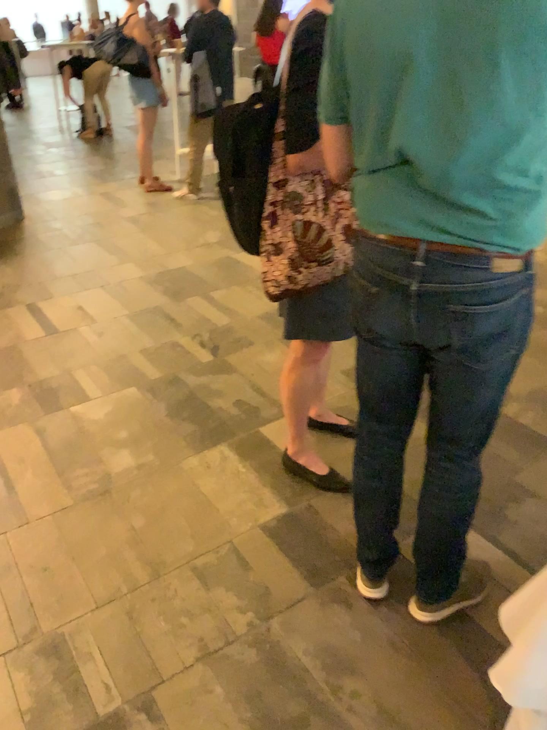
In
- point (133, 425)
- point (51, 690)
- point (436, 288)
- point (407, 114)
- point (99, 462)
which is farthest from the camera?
point (133, 425)

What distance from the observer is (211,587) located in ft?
5.63

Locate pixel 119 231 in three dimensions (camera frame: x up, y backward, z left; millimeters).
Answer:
(936, -4508, 1134)

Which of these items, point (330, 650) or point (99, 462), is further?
point (99, 462)

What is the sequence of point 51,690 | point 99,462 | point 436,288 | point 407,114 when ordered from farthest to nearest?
point 99,462, point 51,690, point 436,288, point 407,114

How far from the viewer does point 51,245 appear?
4281mm

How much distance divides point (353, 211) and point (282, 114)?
416 millimetres

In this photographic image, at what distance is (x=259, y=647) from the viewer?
1556mm

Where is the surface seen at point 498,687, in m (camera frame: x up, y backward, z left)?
(-0.63, -1.17, -0.44)

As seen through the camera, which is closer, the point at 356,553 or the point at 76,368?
the point at 356,553

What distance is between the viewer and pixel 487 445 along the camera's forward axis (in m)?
2.30

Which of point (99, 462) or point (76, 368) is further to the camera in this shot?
point (76, 368)

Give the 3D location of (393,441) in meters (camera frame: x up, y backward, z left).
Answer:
(-0.20, -1.45, -0.29)

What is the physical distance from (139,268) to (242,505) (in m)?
2.24

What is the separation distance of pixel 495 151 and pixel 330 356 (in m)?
1.22

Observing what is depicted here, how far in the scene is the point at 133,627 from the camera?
5.29ft

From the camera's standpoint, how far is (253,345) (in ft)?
9.58

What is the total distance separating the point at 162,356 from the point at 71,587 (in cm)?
130

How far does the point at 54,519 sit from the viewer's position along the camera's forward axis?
1958 millimetres

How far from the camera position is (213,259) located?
3.91m

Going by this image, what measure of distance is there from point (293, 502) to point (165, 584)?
1.63 ft

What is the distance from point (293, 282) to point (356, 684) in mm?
1015

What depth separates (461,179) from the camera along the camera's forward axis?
107 centimetres
